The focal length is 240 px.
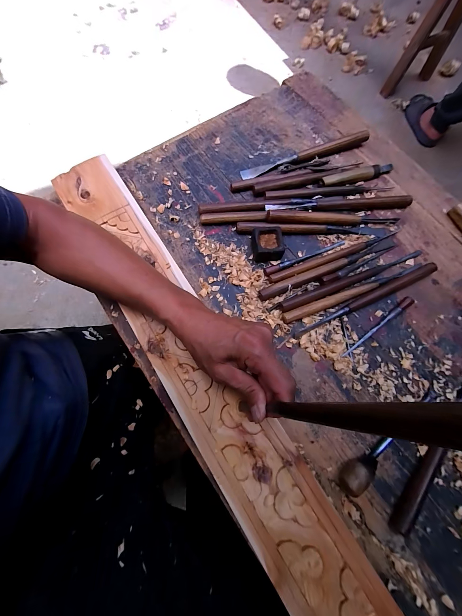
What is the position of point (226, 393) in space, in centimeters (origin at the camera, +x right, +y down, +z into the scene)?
(-0.6, 10.7, 29.9)

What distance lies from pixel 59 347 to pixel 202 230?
32.4 centimetres

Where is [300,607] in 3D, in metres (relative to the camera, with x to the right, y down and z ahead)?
(0.071, 0.308, 0.246)

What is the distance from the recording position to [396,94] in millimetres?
1240

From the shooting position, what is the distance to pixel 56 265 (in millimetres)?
289

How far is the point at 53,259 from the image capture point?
28.6 cm

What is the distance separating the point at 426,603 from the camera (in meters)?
0.271

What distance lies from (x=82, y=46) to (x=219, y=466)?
2.073m

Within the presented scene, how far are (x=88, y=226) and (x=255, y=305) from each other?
0.803ft

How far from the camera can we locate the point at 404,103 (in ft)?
3.815

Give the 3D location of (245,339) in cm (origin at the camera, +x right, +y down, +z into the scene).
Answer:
(1.4, 3.0, 23.1)

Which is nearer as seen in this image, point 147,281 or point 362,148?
point 147,281

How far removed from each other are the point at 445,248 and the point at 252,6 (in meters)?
2.030

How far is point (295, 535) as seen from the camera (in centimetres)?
26.1

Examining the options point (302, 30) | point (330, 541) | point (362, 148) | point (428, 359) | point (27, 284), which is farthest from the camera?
point (302, 30)

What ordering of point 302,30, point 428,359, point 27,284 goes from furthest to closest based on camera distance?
point 302,30 > point 27,284 > point 428,359

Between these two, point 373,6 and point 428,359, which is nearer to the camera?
point 428,359

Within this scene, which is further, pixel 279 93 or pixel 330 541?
pixel 279 93

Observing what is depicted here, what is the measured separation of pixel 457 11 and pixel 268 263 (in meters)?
1.737

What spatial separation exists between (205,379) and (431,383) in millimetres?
319

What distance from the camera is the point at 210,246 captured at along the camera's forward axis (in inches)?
15.47

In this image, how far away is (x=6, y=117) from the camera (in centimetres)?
109.1

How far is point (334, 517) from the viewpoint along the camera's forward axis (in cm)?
26.7
